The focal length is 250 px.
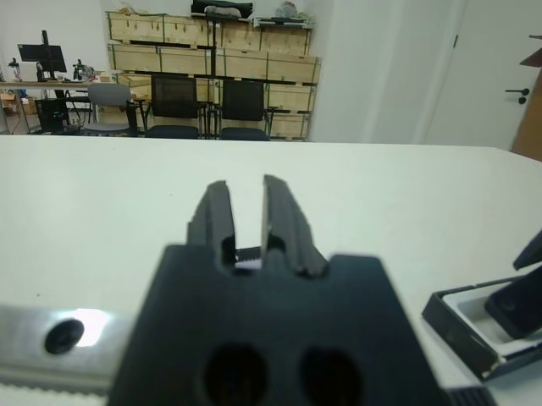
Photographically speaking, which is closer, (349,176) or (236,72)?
(349,176)

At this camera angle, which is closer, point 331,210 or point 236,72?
point 331,210

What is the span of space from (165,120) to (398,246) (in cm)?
288.3

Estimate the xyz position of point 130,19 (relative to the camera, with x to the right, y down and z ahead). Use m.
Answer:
(-1.425, -2.068, 2.750)

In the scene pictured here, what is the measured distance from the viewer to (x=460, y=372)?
139mm

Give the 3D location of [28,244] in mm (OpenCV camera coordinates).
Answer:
(-216, 38, 231)

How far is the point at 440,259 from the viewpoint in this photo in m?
0.25

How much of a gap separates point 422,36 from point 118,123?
3315 millimetres

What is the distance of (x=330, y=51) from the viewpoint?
275.7cm

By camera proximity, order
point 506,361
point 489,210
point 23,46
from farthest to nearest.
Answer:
1. point 23,46
2. point 489,210
3. point 506,361

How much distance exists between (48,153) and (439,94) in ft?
11.87

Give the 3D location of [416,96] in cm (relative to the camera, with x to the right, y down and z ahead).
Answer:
(183.2, -126.3, 288.3)

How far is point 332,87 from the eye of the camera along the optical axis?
9.548ft

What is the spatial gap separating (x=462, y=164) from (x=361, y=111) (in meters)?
2.73

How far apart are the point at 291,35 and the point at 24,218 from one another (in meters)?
3.52

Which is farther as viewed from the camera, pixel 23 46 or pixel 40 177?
pixel 23 46

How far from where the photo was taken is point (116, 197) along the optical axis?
323 millimetres

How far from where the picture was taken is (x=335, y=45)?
2.73 meters

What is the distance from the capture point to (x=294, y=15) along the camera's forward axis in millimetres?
2974

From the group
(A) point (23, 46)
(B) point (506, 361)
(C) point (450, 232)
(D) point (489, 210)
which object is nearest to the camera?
(B) point (506, 361)

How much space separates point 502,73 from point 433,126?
0.79m

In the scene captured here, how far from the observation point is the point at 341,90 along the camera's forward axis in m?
2.92

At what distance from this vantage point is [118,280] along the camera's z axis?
20.0cm
